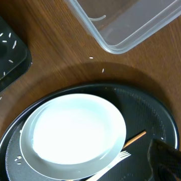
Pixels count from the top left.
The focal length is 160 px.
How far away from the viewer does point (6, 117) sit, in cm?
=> 26.1 cm
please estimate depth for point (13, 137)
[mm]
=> 269 mm
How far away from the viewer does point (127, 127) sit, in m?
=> 0.326 m
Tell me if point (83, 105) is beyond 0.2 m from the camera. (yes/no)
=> yes
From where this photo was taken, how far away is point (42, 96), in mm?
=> 259 mm
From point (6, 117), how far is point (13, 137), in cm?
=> 3.8 cm
